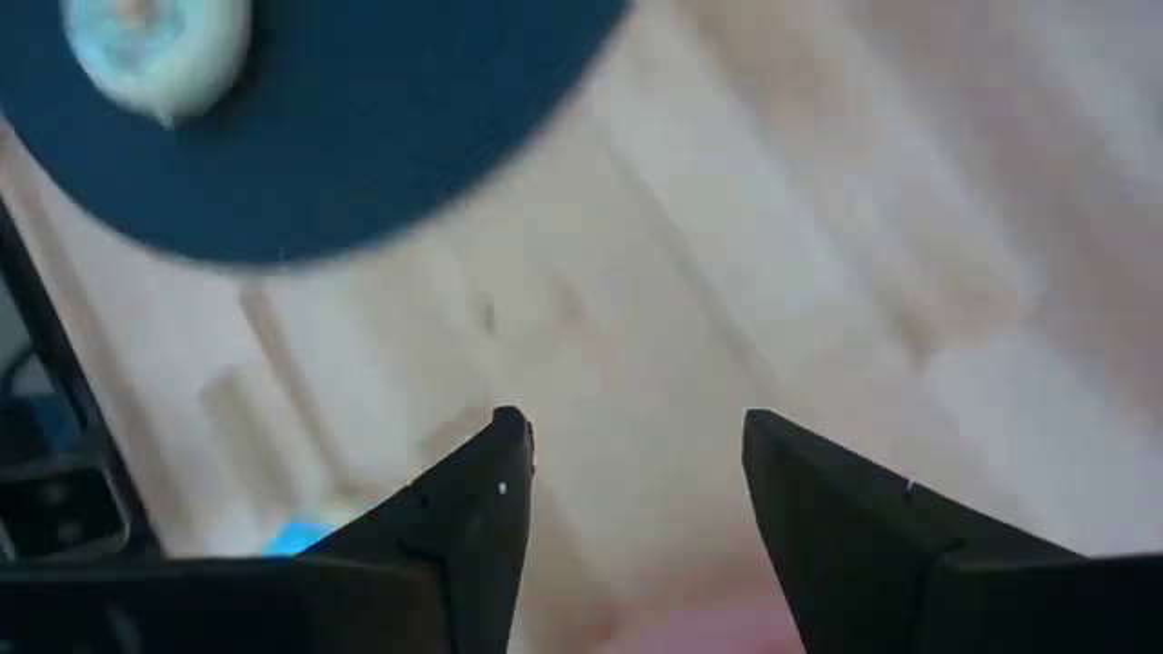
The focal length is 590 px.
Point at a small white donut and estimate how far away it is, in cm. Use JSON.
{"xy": [159, 48], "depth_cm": 24.6}
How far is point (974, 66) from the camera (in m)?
0.190
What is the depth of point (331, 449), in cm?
24.7
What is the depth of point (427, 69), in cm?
24.0
